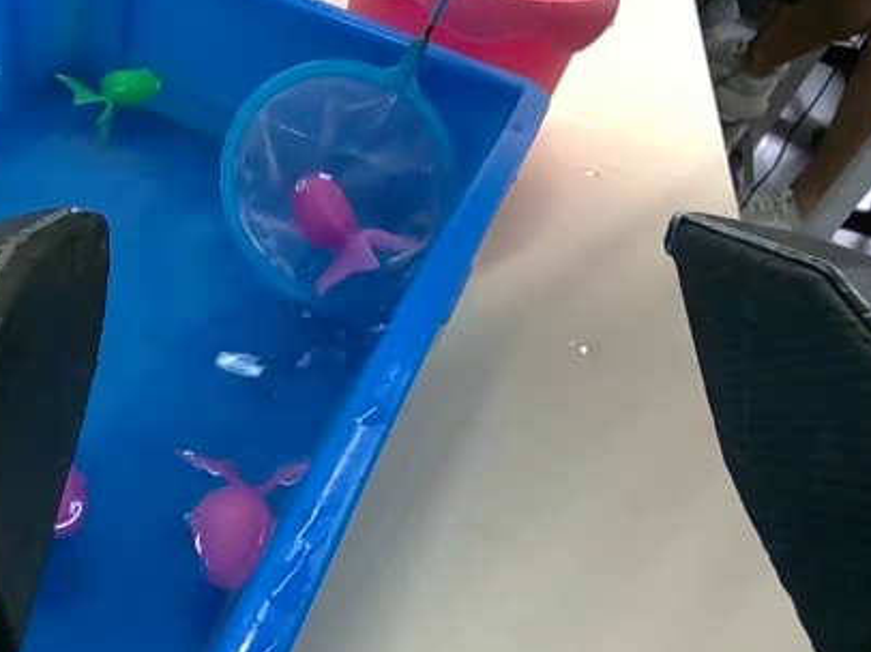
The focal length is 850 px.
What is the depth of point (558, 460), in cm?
26.4
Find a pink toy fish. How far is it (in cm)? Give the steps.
Position in the image: (325, 213)
Edges: (321, 171), (368, 268)
Size in the image = √((368 - 321)² + (268 - 171)²) = 108 px
Real size ≈ 3.3 cm
Distance = focal length × real size / size in the image = 850 × 3.3 / 108 = 26.0 cm
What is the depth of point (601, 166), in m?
0.427
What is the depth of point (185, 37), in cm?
31.0
